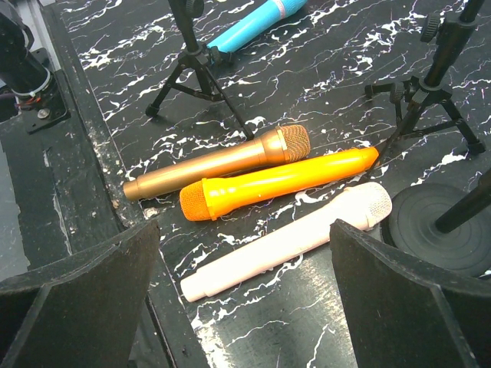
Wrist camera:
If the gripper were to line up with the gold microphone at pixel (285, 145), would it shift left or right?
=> For the gold microphone at pixel (285, 145), it's right.
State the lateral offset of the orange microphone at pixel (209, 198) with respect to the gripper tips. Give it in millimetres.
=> Roughly 39 millimetres to the left.
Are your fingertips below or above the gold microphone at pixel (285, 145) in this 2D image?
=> The fingertips appear below the gold microphone at pixel (285, 145) in the 2D image.
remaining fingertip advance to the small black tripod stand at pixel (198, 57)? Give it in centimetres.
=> Estimated 27.4 centimetres.
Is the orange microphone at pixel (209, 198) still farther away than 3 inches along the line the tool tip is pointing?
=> yes
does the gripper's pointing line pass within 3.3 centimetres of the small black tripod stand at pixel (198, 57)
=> no
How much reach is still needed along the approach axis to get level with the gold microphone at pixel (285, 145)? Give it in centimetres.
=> Around 18.2 centimetres to go.
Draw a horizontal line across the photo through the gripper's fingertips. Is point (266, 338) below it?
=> Yes.
